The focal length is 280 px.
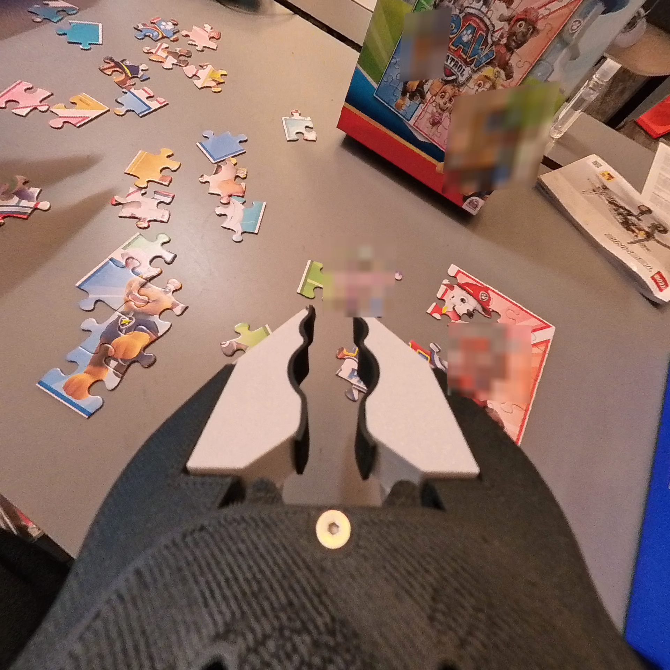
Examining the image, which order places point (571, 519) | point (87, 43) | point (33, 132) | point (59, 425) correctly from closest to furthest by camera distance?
1. point (59, 425)
2. point (571, 519)
3. point (33, 132)
4. point (87, 43)

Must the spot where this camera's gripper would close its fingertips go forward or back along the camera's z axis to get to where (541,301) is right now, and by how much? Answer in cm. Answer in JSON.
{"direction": "forward", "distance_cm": 13.4}

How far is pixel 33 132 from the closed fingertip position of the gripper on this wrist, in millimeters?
346

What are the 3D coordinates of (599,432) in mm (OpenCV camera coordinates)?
(229, 85, 243)

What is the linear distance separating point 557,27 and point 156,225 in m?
0.347

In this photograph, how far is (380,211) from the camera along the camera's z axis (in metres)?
0.296

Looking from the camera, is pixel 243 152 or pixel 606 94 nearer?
pixel 243 152

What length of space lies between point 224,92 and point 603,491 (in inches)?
21.14

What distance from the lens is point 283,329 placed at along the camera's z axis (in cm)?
11.3

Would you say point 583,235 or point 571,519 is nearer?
point 571,519

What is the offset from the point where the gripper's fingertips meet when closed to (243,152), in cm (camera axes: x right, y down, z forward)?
(-9.6, -17.7, 14.2)

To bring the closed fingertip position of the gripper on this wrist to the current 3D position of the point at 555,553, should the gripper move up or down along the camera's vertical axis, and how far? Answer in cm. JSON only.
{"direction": "down", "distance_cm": 5.4}

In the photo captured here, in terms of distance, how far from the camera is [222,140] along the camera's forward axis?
29.5 cm

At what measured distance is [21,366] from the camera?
19.1cm

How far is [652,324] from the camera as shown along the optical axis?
299 millimetres

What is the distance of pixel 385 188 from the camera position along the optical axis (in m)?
0.309

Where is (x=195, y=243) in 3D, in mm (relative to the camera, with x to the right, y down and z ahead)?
(-122, -81, 247)

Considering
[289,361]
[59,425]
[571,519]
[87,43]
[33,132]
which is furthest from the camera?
[87,43]

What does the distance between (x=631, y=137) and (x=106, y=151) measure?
283.3 cm

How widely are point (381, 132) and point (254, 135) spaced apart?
137 mm

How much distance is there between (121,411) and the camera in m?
0.191

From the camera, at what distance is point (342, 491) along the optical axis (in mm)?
195

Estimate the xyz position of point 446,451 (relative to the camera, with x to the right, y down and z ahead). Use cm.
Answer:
(2.7, 2.8, 6.7)

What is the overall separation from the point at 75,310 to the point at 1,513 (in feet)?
0.435

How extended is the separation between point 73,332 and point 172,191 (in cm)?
15.0

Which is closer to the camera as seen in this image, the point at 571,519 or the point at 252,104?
the point at 571,519

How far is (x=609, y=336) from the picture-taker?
284mm
